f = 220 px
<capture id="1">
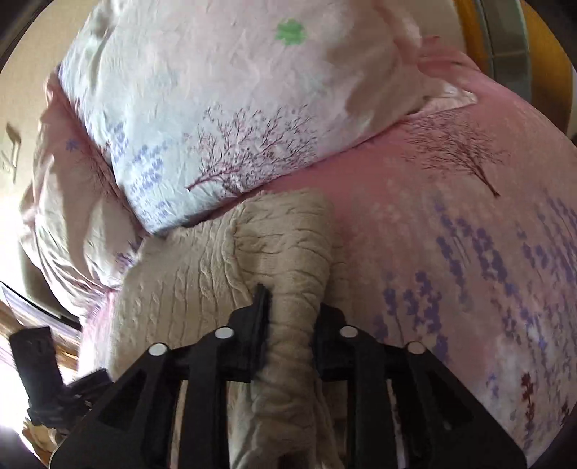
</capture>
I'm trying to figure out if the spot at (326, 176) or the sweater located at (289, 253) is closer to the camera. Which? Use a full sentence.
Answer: Of the spot at (326, 176) and the sweater located at (289, 253), the shallower in depth is the sweater located at (289, 253).
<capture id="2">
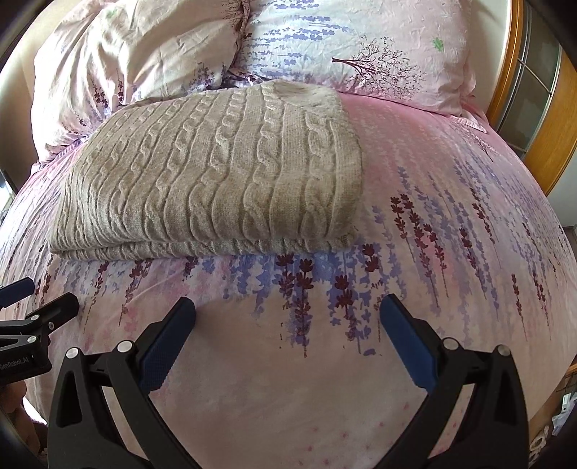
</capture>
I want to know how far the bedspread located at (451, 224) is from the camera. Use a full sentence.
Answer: The camera is separated from the bedspread located at (451, 224) by 14.2 cm.
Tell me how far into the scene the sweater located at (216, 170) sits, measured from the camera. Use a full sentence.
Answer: The range from the camera to the sweater located at (216, 170) is 10.7 cm.
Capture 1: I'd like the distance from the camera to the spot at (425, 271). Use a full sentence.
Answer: Relative to the camera, the spot at (425, 271) sits at a depth of 11.9 cm.
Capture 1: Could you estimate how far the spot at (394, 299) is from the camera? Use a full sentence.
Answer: The distance from the camera to the spot at (394, 299) is 12.1 cm.
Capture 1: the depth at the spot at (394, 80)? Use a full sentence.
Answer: The spot at (394, 80) is at a depth of 15.8 cm.
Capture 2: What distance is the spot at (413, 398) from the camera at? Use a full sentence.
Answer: The spot at (413, 398) sits 7.5 cm from the camera.
